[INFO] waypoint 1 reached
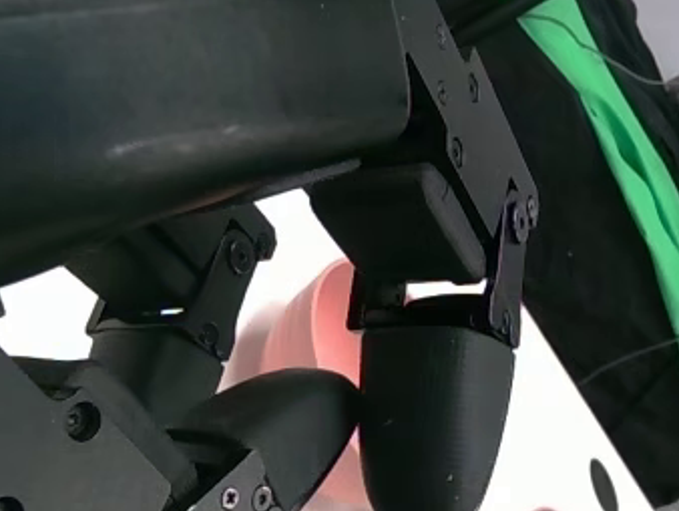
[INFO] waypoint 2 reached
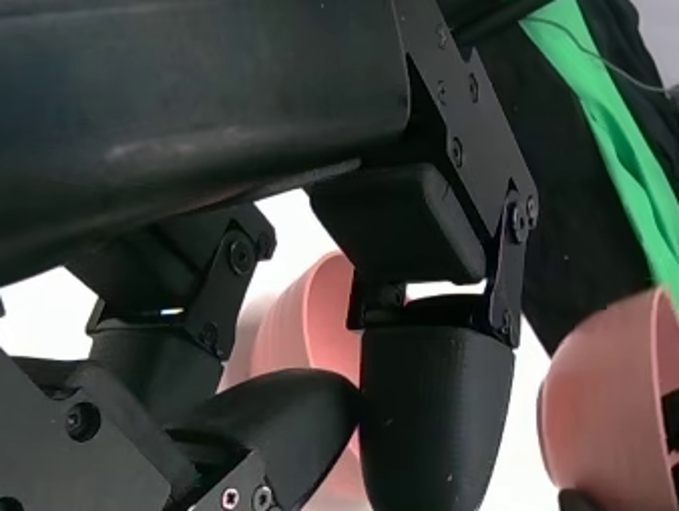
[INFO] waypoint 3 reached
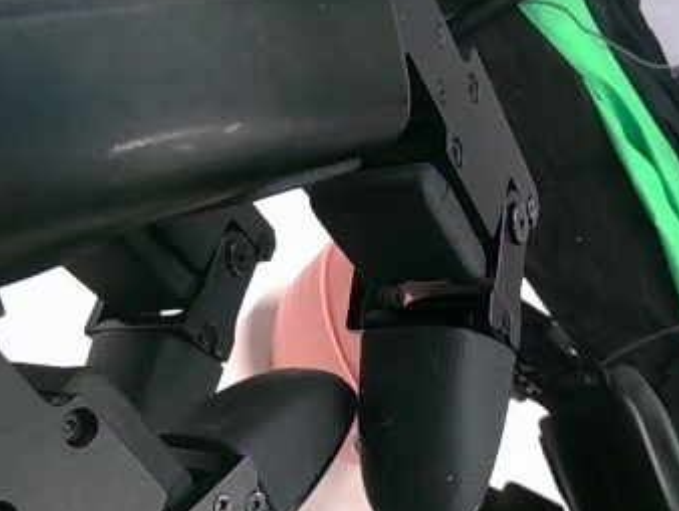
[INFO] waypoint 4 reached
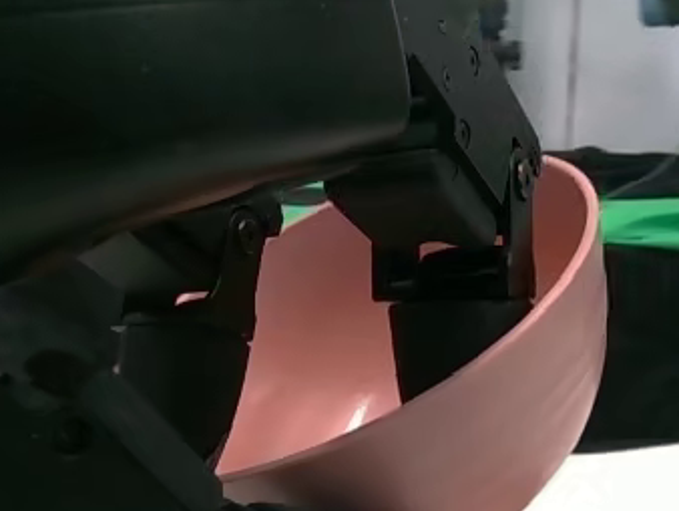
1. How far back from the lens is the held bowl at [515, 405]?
128 mm
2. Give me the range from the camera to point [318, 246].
241 mm
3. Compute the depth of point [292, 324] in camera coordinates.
238 mm
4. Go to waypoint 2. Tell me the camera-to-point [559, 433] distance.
317 mm
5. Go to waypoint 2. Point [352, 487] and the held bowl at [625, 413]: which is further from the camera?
point [352, 487]
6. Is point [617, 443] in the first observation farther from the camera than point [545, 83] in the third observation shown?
yes
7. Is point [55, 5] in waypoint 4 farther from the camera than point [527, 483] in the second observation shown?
no
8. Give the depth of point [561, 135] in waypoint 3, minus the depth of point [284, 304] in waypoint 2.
558 mm
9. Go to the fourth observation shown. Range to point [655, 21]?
1139 mm
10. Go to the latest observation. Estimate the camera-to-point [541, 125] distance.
1919 mm
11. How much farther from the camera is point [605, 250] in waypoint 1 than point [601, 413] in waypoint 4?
153 mm
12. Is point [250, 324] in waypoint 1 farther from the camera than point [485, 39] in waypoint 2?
no
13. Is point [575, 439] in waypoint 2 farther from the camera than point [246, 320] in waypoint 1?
no
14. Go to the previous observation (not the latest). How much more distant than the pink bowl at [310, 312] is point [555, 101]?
561 mm
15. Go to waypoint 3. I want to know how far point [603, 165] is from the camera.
898 mm
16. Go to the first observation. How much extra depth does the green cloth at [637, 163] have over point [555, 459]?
297 mm
